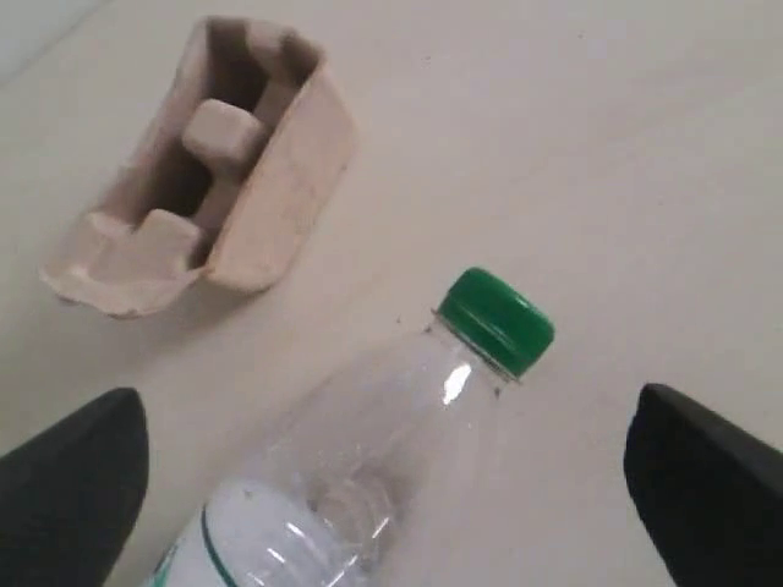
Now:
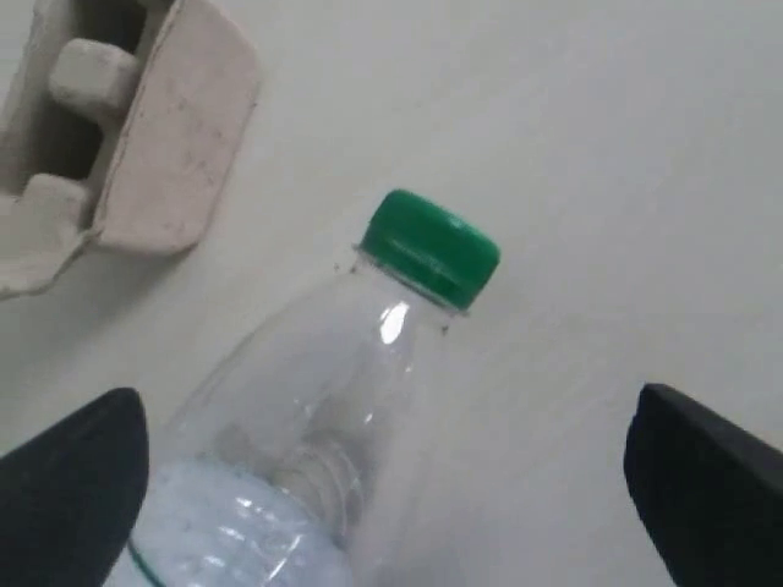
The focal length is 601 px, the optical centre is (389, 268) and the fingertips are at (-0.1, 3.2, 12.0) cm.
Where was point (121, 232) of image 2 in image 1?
[226, 271]
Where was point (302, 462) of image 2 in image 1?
[347, 496]
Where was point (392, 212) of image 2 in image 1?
[469, 286]
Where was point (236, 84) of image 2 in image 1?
[336, 151]
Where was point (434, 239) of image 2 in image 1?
[502, 313]
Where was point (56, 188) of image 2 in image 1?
[172, 224]
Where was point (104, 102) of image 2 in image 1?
[229, 156]
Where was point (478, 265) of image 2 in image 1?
[535, 341]
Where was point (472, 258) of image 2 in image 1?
[531, 334]
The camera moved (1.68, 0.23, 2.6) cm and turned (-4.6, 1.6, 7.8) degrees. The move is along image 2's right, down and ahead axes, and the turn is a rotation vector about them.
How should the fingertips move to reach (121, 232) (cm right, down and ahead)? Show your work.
Match in image 1: (226, 271)
Lens distortion: small
Corrected for the turn = (226, 271) rotated by (4.6, -1.6, -7.8) degrees = (206, 246)
Disparity in x = 206 - 121 = 85 px
Pixels from centre = 206 - 389 = -183 px
Depth = (focal length * move right - pixels from centre * move ahead) / disparity = (601 * 1.68 - (-183) * 2.6) / 85 = (1009.68 - (-475.8)) / 85 = 1485.48 / 85 = 17.5 cm
Right of the camera = (x - centre x) * depth / focal length = (121 - 389) * 17.5 / 601 = -7.8 cm
Down from the camera = (y - centre y) * depth / focal length = (232 - 268) * 17.5 / 601 = -1.0 cm
Offset = (right, down, depth) - fingertips = (-7.8, -1.0, 17.5) - (-0.1, 3.2, 12.0) = (-7.7, -4.2, 5.5) cm
Between the fingers? no
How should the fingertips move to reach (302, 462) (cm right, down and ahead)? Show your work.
Match in image 1: (347, 496)
Lens distortion: small
Corrected for the turn = (347, 496) rotated by (4.6, -1.6, -7.8) degrees = (359, 447)
Disparity in x = 359 - 302 = 57 px
Pixels from centre = 359 - 389 = -30 px
Depth = (focal length * move right - pixels from centre * move ahead) / disparity = (601 * 1.68 - (-30) * 2.6) / 57 = (1009.68 - (-78)) / 57 = 1087.68 / 57 = 19.1 cm
Right of the camera = (x - centre x) * depth / focal length = (302 - 389) * 19.1 / 601 = -2.8 cm
Down from the camera = (y - centre y) * depth / focal length = (462 - 268) * 19.1 / 601 = 6.2 cm
Offset = (right, down, depth) - fingertips = (-2.8, 6.2, 19.1) - (-0.1, 3.2, 12.0) = (-2.7, 3.0, 7.1) cm
Between the fingers? no
